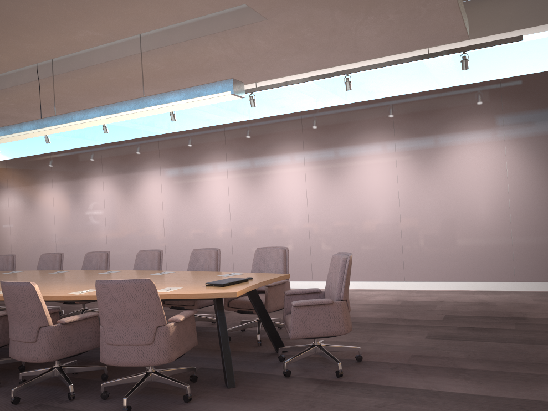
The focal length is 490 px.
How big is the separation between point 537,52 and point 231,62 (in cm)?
458

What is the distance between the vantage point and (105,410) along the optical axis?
3.58m

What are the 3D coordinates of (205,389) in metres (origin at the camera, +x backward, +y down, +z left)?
(-3.87, 1.44, 0.54)

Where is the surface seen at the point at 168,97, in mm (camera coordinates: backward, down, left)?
(-4560, -1000, 977)

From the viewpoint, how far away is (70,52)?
4963mm

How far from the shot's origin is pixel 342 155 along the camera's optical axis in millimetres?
8108

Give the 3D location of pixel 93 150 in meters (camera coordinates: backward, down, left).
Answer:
(-10.60, -1.19, 3.89)

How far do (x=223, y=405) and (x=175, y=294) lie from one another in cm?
94

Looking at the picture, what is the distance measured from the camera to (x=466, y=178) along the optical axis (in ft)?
23.8

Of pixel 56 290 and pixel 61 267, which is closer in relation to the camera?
pixel 56 290

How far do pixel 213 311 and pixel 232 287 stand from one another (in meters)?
3.06

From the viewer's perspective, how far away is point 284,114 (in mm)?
8557

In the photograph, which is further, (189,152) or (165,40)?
(189,152)

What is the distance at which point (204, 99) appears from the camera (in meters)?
4.38

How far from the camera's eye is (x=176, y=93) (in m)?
4.52

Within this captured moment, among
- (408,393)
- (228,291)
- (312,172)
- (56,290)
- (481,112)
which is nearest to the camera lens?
(408,393)

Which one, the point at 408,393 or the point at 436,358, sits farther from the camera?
the point at 436,358

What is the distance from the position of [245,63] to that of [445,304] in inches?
156

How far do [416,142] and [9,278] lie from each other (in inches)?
234

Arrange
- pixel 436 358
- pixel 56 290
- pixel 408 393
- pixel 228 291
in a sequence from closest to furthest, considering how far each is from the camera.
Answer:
pixel 408 393
pixel 228 291
pixel 436 358
pixel 56 290

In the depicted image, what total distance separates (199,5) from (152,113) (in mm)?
1206

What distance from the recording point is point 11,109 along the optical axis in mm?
7179

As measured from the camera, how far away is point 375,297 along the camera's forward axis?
719 cm
